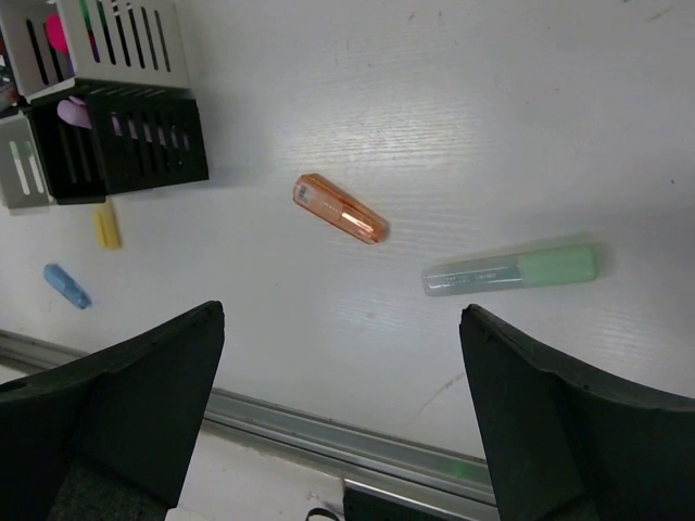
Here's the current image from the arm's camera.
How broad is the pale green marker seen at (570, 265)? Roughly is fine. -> Probably around 23 mm.
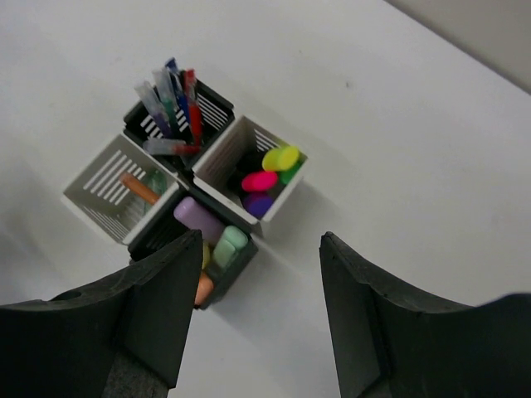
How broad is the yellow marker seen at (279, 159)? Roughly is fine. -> Probably around 22 mm.
